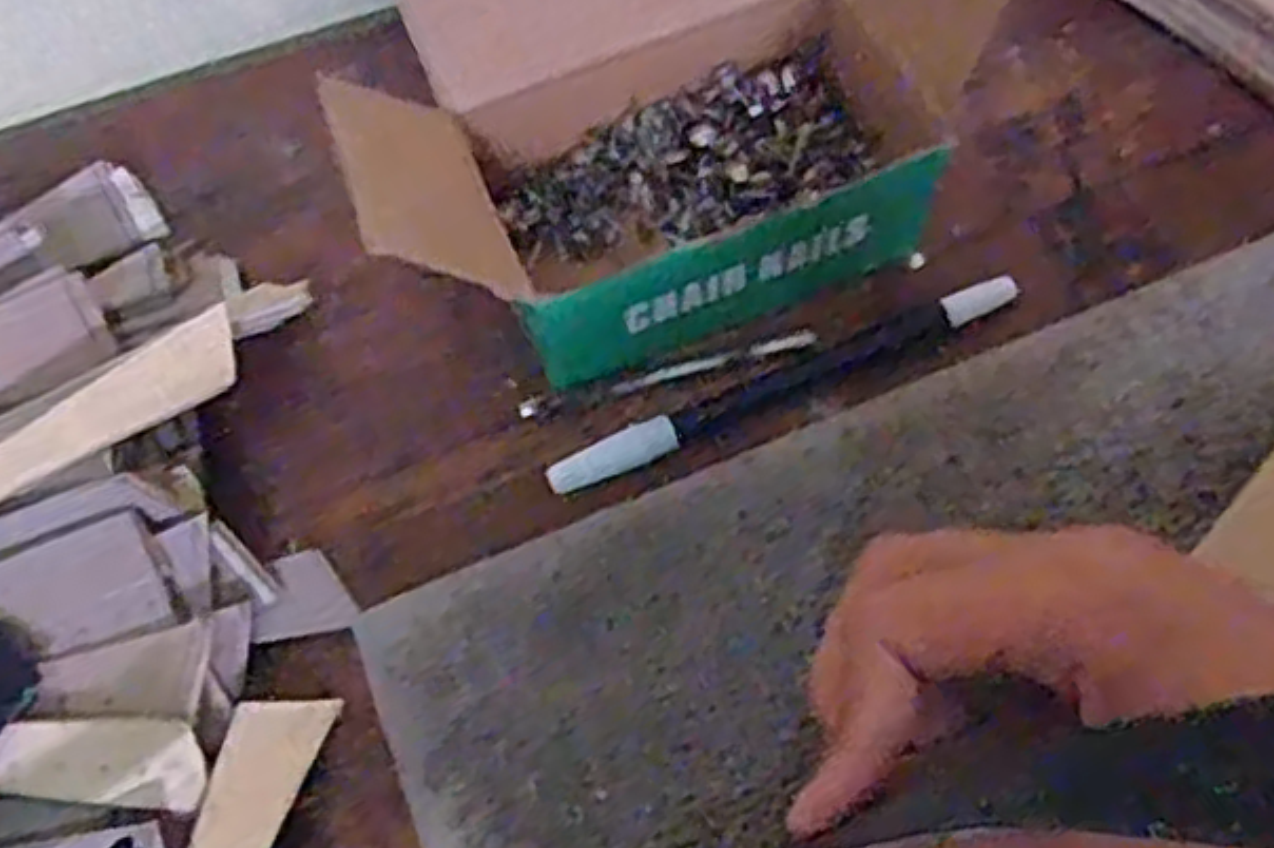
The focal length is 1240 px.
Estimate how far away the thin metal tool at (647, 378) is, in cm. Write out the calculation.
Edges: (516, 411), (816, 336)
True size parallel to the image plane ≈ 8.9 cm
Size in pixels = √((816 - 516)² + (411 - 336)²) = 309 px
Depth = focal length × true size / size in pixels = 1240 × 8.9 / 309 = 35.7 cm
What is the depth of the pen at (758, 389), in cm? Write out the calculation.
Edges: (547, 487), (1016, 282)
True size parallel to the image plane ≈ 14.6 cm
Size in pixels = √((1016 - 547)² + (487 - 282)²) = 512 px
Depth = focal length × true size / size in pixels = 1240 × 14.6 / 512 = 35.4 cm
